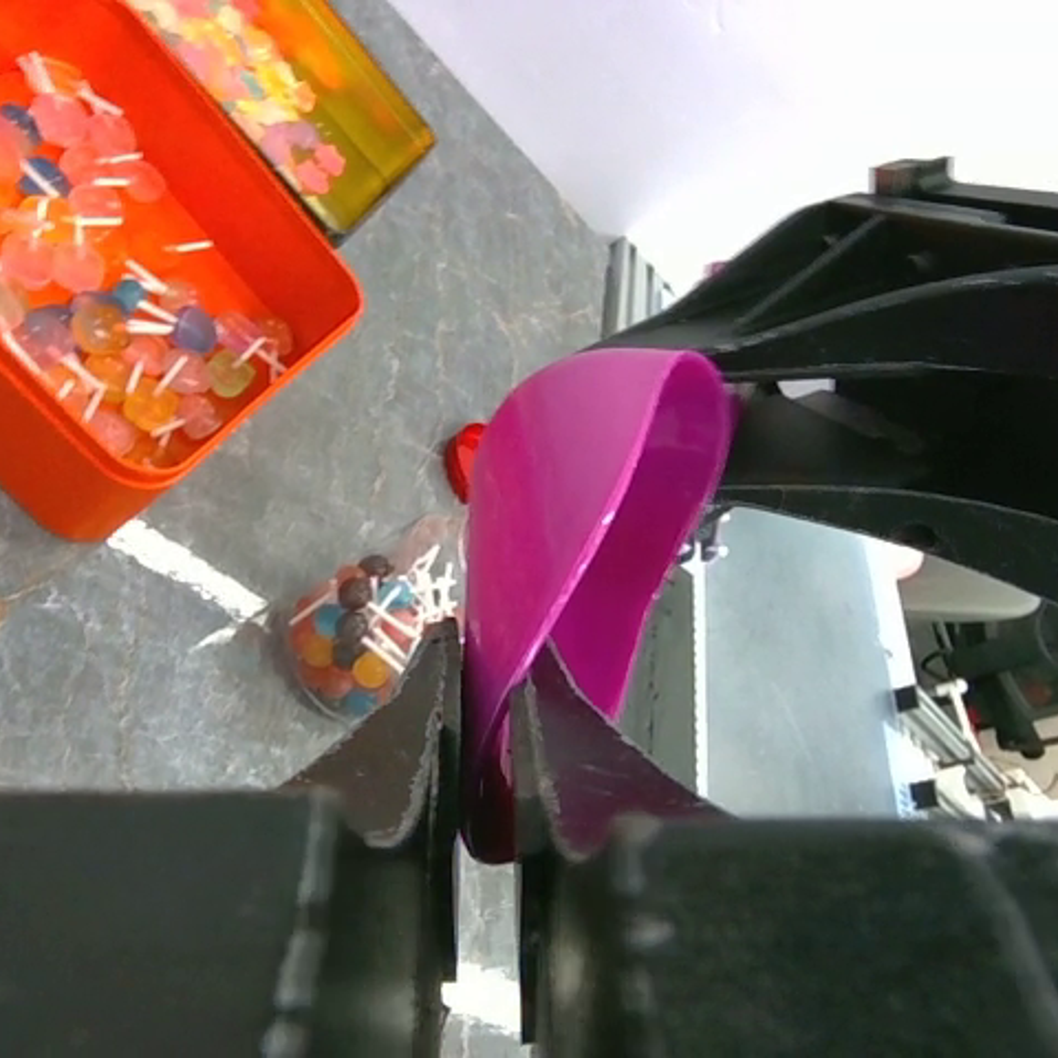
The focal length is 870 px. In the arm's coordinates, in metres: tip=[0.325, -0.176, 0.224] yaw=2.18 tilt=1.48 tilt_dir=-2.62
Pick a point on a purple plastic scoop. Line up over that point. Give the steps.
Purple plastic scoop: at (598, 468)
Going straight down, the gripper lands at: (37, 850)
Error right in the image ≈ -0.005 m (as if seen from straight overhead; perspective puts the point's pixel right of the landing spot)
Error up in the image ≈ 0.018 m
Image right, in the arm's axes = (cos(yaw), sin(yaw)) = (cos(2.18), sin(2.18)) = (-0.572, 0.820)
Image up, in the arm's axes = (-sin(yaw), cos(yaw)) = (-0.820, -0.572)
Move = error right × image right + error up × image up = -0.005 × (-0.572, 0.820) + 0.018 × (-0.820, -0.572) = (-0.012, -0.014) m
Goal = tip + move = (0.325, -0.176) + (-0.012, -0.014) = (0.313, -0.190) m
Length of the move = √((-0.012)² + (-0.014)²) = 0.018 m
Lined up to begin with (within 0.02 m)? 0.018 < 0.02, so yes
